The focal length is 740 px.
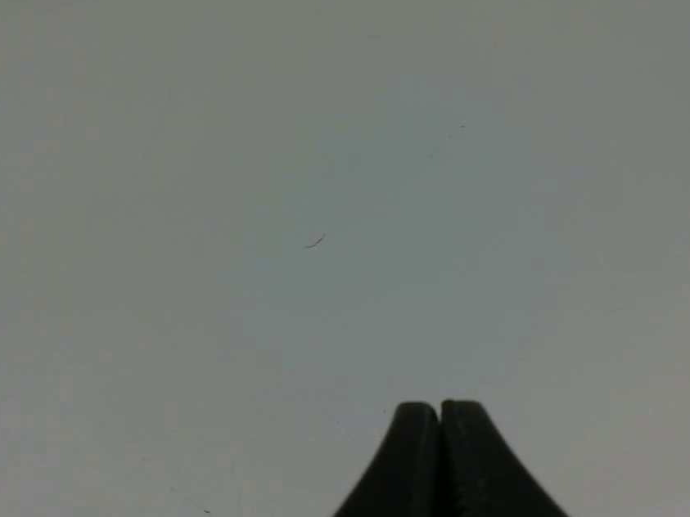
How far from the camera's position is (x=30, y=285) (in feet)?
1.16

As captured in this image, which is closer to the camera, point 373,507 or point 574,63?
point 373,507

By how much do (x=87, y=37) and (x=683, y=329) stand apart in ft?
0.98

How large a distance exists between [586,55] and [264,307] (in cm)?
18.5

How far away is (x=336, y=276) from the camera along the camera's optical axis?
1.112ft

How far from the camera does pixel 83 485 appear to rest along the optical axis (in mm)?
351

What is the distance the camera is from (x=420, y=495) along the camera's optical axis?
0.09m

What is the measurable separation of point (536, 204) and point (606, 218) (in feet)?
0.11

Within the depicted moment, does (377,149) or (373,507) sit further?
(377,149)

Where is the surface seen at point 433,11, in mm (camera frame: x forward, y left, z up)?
(336, -40, 112)

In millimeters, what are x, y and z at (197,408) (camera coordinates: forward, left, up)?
(345, 66, -68)

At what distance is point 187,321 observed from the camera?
346 mm

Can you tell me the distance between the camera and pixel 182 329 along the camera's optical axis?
0.35 metres

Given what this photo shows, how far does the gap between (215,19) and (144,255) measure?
0.11 m

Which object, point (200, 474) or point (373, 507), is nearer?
point (373, 507)

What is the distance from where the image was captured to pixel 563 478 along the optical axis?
1.072ft

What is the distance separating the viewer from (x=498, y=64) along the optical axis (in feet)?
1.09

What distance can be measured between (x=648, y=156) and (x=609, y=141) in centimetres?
1.9

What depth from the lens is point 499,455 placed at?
0.307ft

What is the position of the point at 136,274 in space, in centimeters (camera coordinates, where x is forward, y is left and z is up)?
(34.9, 9.4, -0.7)

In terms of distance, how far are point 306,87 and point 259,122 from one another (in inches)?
1.05
